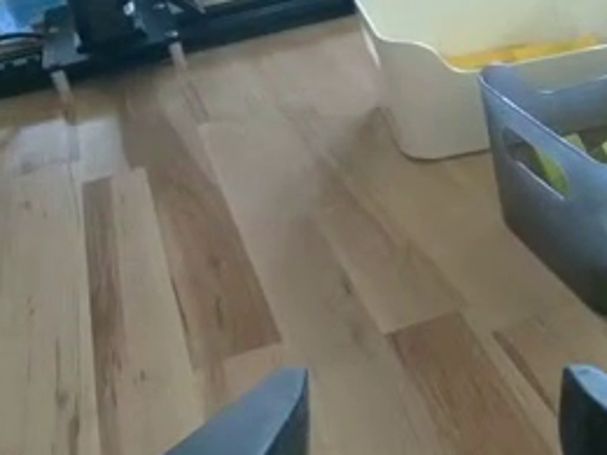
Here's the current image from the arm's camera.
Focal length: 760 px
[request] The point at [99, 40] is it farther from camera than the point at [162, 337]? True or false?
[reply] True.
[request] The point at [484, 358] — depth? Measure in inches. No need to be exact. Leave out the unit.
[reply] 13
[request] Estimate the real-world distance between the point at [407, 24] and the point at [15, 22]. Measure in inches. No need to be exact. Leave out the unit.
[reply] 17
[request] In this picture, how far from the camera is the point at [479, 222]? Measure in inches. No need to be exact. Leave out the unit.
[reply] 16
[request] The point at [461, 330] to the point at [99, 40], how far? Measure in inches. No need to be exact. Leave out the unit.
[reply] 20
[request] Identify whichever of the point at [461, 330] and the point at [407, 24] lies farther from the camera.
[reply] point at [407, 24]
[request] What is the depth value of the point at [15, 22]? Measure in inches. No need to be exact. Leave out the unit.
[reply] 31
